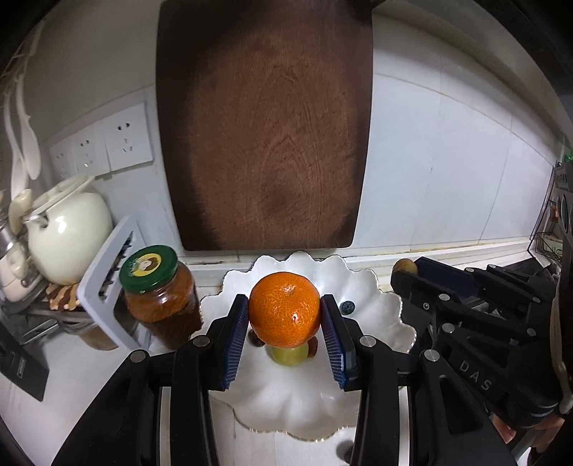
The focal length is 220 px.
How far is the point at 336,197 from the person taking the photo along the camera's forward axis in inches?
11.43

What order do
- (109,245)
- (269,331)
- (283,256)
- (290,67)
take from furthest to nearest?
(283,256) > (109,245) > (290,67) > (269,331)

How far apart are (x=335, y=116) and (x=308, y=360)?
0.32 metres

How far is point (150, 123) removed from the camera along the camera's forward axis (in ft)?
0.76

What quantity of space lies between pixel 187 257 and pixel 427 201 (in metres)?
0.45

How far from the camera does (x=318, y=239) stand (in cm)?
32.7

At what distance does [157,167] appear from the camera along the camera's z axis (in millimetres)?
273

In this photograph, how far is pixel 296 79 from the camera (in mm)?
200

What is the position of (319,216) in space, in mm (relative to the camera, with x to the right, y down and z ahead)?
(50, -38, 306)

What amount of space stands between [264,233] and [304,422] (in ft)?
0.84

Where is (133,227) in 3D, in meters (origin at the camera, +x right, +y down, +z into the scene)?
(-0.243, -0.026, 0.295)

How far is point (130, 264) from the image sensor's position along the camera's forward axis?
23.0 cm

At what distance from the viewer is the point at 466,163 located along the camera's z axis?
0.952 ft

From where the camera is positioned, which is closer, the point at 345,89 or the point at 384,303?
the point at 345,89

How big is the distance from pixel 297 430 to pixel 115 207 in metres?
0.42

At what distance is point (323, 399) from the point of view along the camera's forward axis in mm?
224

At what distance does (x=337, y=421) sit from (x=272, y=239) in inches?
10.16

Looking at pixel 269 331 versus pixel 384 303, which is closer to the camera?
pixel 269 331

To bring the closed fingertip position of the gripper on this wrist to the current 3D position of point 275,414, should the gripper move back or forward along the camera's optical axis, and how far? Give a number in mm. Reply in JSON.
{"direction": "forward", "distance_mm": 67}

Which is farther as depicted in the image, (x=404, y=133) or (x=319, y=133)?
(x=404, y=133)

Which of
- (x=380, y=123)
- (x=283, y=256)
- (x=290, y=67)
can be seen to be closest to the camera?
(x=290, y=67)

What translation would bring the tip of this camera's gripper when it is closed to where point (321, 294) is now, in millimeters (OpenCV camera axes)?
(64, 51, 232)

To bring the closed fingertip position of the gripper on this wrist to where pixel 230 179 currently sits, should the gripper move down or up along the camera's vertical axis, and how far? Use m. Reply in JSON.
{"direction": "up", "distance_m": 0.117}

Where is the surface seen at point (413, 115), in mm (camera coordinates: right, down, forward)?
(194, -192, 247)

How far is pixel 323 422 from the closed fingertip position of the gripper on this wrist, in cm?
17.3

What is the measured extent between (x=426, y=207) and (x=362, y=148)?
197 mm

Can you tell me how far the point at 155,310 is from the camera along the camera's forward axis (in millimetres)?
219
